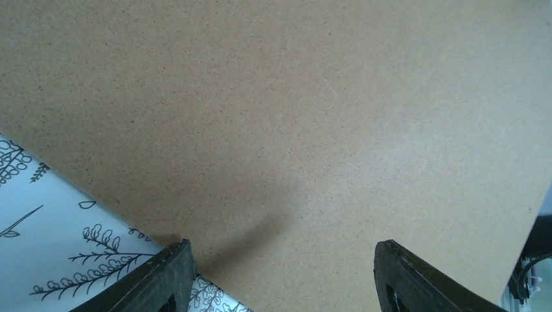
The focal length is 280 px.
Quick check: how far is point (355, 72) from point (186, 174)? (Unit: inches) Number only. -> 4.0
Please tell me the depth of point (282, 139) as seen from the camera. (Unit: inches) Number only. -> 5.0
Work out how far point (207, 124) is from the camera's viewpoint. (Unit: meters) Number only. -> 0.111
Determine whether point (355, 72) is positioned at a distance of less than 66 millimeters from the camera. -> no
